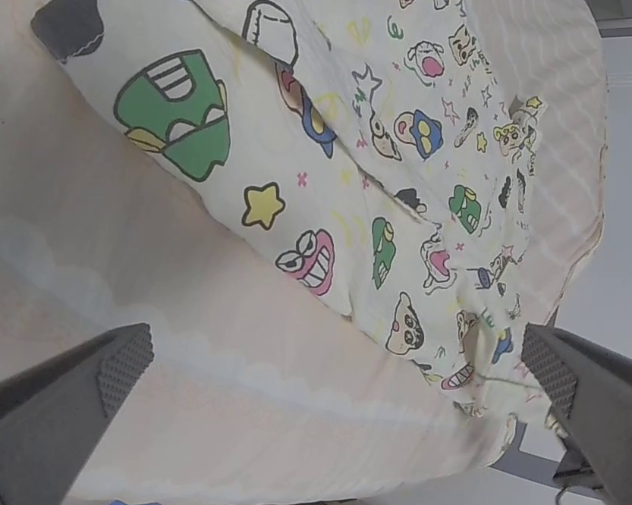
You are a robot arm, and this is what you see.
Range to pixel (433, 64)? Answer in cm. Roughly 28.2 centimetres from the viewpoint.
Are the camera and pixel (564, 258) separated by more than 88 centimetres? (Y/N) N
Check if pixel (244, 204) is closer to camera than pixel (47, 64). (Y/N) N
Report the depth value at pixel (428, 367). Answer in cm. Its depth is about 35.0 centimetres.
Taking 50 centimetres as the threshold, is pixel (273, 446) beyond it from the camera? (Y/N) N
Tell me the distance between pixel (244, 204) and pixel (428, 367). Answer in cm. The distance is about 25.9 centimetres.
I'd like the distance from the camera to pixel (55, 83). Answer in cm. Approximately 10.8 centimetres.
